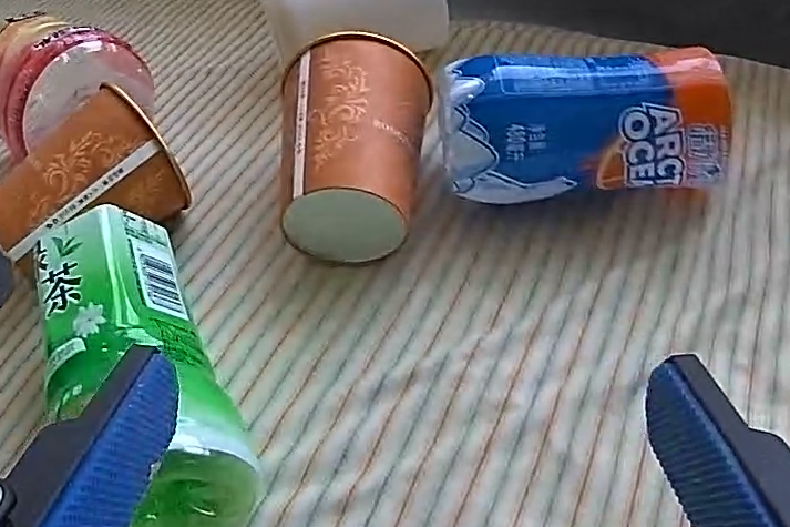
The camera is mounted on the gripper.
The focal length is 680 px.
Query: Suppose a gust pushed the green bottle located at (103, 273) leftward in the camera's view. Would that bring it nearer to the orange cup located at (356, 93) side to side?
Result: No
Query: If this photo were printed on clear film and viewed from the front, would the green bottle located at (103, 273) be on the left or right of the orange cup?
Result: Left
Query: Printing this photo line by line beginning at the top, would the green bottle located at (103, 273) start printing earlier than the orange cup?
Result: No
